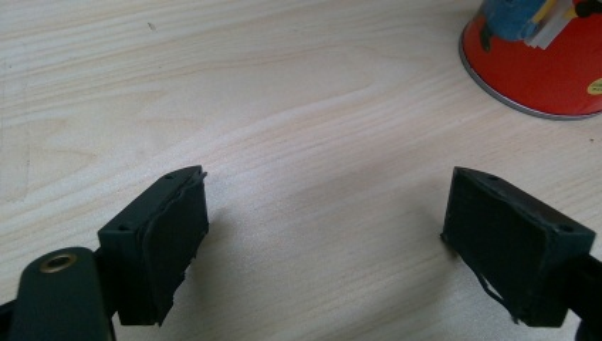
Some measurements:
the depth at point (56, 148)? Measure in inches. 4.6 inches.
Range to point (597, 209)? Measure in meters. 0.106 meters.
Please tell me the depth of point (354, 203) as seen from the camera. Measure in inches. 4.2 inches.
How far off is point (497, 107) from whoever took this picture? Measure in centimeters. 12.8 centimeters.
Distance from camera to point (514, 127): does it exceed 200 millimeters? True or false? False.
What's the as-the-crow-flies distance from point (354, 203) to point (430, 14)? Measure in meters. 0.114 meters.
